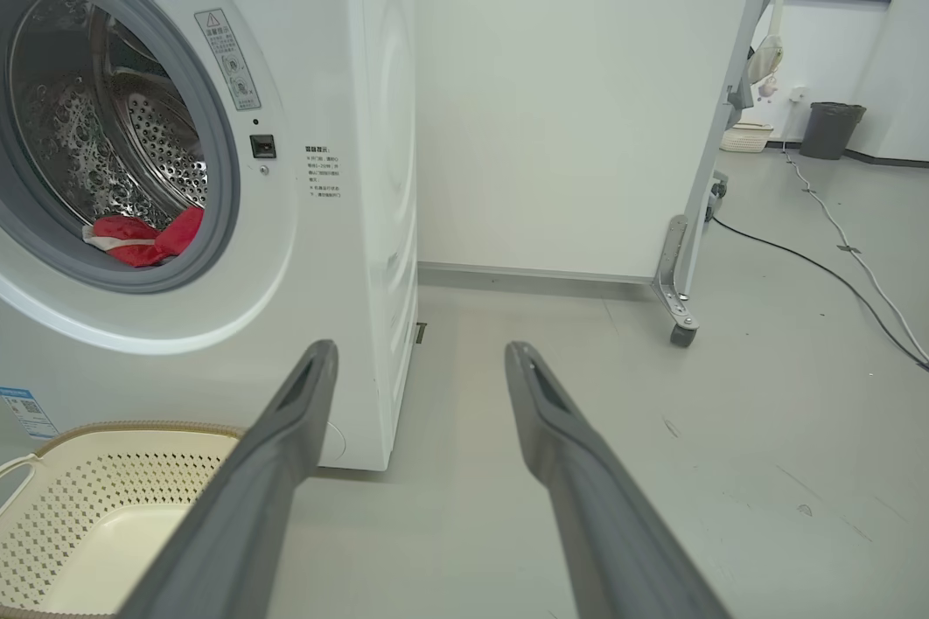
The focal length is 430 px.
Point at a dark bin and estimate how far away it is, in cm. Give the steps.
Position in the image: (833, 128)
Opposite edges: (807, 124), (851, 135)
Span in the image = sqrt((851 - 807)^2 + (135 - 124)^2) = 45 px
True span: about 24.3 cm
Distance = focal length * true span / span in the image = 430 * 24.3 / 45 = 232.2 cm
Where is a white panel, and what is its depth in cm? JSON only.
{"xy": [562, 130], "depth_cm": 82.7}
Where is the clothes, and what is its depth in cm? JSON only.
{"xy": [138, 240], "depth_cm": 52.2}
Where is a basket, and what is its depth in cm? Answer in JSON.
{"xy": [19, 525], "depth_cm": 44.5}
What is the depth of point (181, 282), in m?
0.465
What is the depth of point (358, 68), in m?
0.335
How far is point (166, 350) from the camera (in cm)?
50.5
